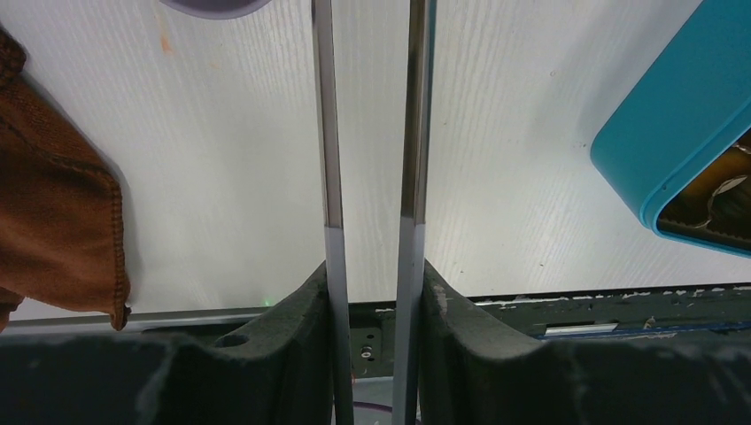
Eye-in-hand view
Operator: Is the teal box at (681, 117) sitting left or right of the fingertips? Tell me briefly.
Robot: Horizontally, the teal box at (681, 117) is offset from the gripper to the right.
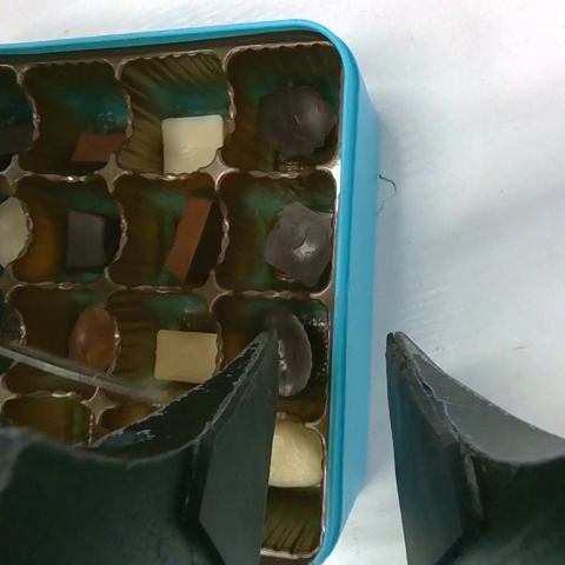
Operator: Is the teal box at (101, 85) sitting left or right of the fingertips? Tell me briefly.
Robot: Horizontally, the teal box at (101, 85) is offset from the gripper to the left.
